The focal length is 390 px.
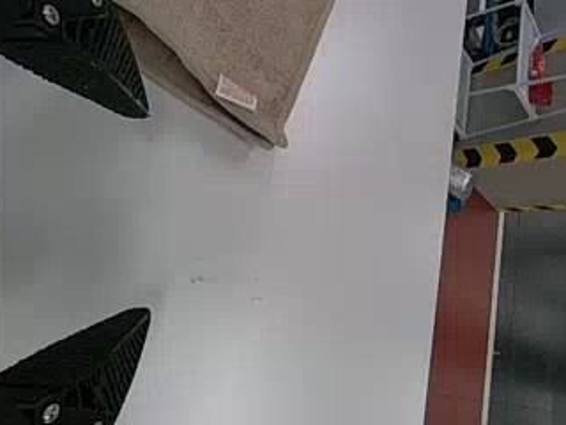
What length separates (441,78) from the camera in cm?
50.3

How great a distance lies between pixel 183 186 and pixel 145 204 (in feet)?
0.09

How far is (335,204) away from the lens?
13.57 inches

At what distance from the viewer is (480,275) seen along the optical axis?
97.84 inches

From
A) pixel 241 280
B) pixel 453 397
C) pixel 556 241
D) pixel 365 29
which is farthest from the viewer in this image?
pixel 556 241

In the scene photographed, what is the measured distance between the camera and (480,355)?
2.43m

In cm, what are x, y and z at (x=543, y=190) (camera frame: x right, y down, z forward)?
(161.9, -13.7, 229.1)

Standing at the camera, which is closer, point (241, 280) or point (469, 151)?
point (241, 280)

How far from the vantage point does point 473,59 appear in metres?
2.48

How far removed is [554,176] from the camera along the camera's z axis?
212.5cm

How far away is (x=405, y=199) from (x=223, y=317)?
0.26 m

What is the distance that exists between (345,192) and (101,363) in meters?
0.26

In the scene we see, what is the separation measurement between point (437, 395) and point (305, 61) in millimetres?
2208

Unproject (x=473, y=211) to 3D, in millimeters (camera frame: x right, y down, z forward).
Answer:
(1259, -6, 2475)

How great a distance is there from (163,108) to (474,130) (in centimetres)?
237.2

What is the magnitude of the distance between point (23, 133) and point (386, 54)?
0.35 metres

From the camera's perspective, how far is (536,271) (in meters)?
3.27

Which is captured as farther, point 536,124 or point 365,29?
point 536,124

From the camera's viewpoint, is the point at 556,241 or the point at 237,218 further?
the point at 556,241

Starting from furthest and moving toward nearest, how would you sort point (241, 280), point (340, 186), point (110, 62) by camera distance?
point (340, 186) > point (241, 280) > point (110, 62)

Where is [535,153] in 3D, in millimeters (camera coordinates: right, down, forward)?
(1348, -317, 1976)

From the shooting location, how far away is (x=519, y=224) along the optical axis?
3.04 meters

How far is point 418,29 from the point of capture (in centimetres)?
46.8
